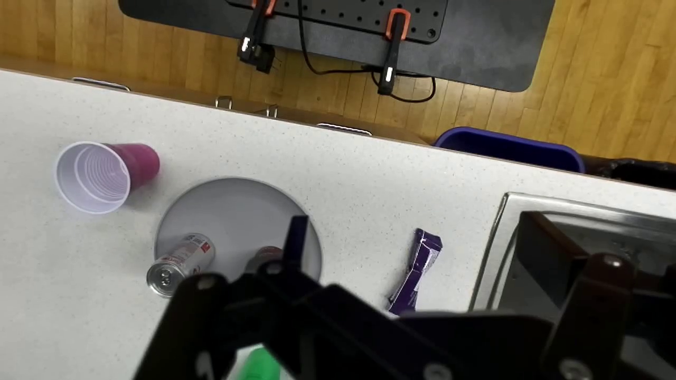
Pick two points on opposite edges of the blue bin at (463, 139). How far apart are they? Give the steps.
Actual span ≈ 35.1 cm
Edges: (441, 135), (582, 160)
Span in the image = sqrt((582 - 441)^2 + (160 - 135)^2) = 143 px
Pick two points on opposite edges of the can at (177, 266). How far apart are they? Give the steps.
Actual span ≈ 10.7 cm
Edges: (151, 289), (210, 240)
Span in the image = sqrt((210 - 151)^2 + (289 - 240)^2) = 77 px
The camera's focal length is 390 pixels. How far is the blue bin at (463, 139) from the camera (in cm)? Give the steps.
Depth = focal length * actual span / span in the image = 390 * 35.1 / 143 = 95.7 cm
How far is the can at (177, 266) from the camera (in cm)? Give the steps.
Depth = focal length * actual span / span in the image = 390 * 10.7 / 77 = 54.2 cm
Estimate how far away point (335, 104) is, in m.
1.407
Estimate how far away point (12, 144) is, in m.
0.583
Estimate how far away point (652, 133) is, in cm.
141.8
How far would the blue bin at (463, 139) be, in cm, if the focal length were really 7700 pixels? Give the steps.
Depth = focal length * actual span / span in the image = 7700 * 35.1 / 143 = 1890.0 cm
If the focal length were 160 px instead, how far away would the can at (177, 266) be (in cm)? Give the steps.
Depth = focal length * actual span / span in the image = 160 * 10.7 / 77 = 22.2 cm
